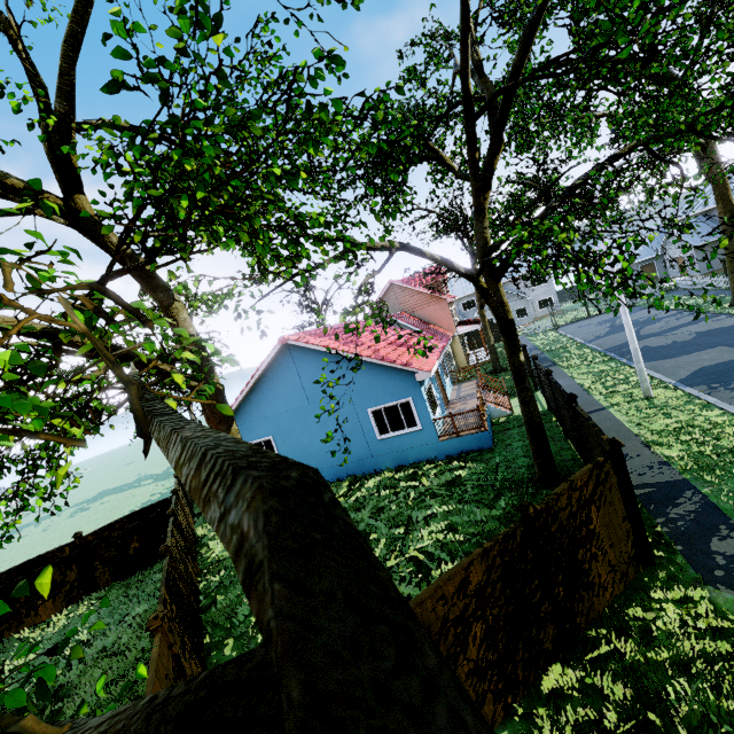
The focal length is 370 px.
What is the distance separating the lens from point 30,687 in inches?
348

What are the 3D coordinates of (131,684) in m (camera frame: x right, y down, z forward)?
(-1.50, 2.02, 2.34)

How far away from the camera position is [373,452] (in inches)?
631

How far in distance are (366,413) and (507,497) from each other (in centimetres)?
685

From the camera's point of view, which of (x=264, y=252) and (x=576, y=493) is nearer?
(x=264, y=252)

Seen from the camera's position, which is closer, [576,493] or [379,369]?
[576,493]

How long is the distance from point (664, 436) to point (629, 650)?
7891 millimetres

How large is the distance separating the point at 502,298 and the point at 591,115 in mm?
10340

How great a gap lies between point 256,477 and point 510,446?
15066 millimetres

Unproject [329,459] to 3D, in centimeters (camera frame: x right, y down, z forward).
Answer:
(-170, 420, 1670)

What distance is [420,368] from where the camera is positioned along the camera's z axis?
1449 cm

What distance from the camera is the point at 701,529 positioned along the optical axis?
7574mm

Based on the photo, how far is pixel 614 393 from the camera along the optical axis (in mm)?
16047

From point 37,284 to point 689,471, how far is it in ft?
42.5

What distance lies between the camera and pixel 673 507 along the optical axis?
838cm

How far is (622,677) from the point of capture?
217 inches

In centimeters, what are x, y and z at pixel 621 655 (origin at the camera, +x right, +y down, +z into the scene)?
(404, 459, 584)

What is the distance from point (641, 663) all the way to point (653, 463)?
6400mm

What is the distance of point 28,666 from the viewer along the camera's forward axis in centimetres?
230

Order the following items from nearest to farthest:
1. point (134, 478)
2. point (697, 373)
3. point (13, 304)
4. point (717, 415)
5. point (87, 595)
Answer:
point (13, 304)
point (717, 415)
point (87, 595)
point (697, 373)
point (134, 478)

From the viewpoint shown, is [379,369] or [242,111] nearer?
[242,111]

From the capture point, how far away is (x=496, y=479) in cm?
1207

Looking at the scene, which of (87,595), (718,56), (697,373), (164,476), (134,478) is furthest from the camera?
(134,478)
